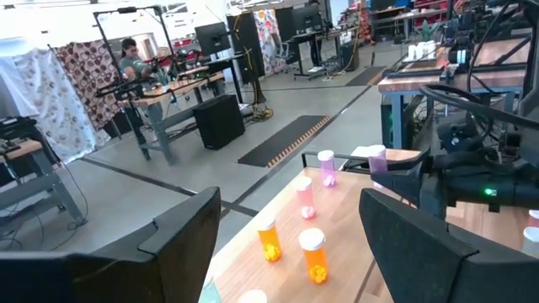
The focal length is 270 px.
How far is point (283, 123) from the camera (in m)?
3.898
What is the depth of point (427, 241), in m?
0.069
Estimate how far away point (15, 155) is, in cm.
214.1
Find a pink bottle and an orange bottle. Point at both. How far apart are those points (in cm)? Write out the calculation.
Pink bottle: pixel (326, 155), depth ≈ 46.6 cm
Orange bottle: pixel (312, 236), depth ≈ 29.8 cm
Difference across the image ≈ 10.1 cm
Depth difference = 46.6 - 29.8 = 16.8 cm
Straight-line distance = sqrt(difference across the image^2 + depth difference^2) = sqrt(10.1^2 + 16.8^2) = 19.6 cm
